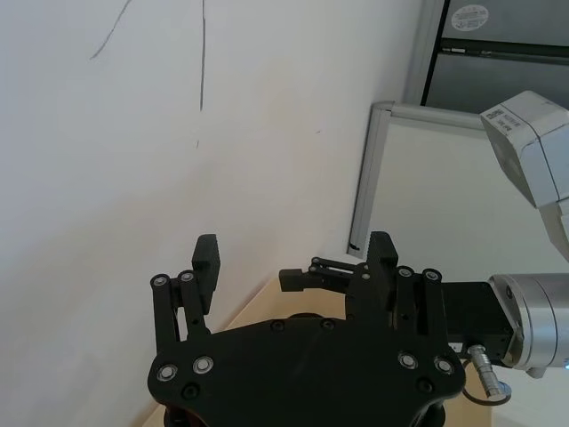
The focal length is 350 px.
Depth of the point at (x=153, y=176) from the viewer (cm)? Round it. 24
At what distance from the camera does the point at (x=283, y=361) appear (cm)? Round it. 11
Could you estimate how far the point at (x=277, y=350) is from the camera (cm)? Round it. 11
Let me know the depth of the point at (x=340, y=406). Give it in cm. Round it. 10
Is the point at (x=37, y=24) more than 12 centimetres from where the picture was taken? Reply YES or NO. YES
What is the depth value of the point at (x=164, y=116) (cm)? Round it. 23
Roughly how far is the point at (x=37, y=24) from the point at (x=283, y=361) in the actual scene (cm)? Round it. 17
